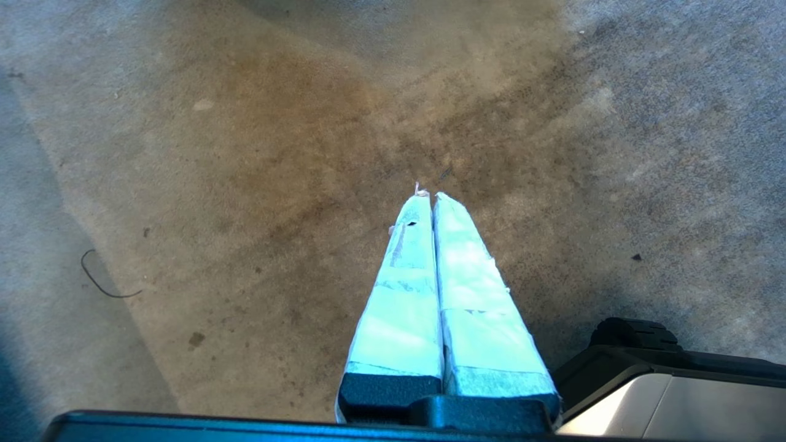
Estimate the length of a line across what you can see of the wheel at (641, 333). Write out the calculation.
Actual size ≈ 10.1 cm
Edges: (594, 331), (674, 336)
Apparent size = √((674 - 594)² + (336 - 331)²) = 80 px
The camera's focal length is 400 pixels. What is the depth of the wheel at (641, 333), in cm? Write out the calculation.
Depth = focal length × actual size / apparent size = 400 × 10.1 / 80 = 50.5 cm
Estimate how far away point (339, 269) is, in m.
0.582
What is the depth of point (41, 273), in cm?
57.9
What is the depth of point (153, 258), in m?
0.581
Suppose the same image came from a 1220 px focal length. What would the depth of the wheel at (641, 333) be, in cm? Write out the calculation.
Depth = focal length × actual size / apparent size = 1220 × 10.1 / 80 = 154.0 cm
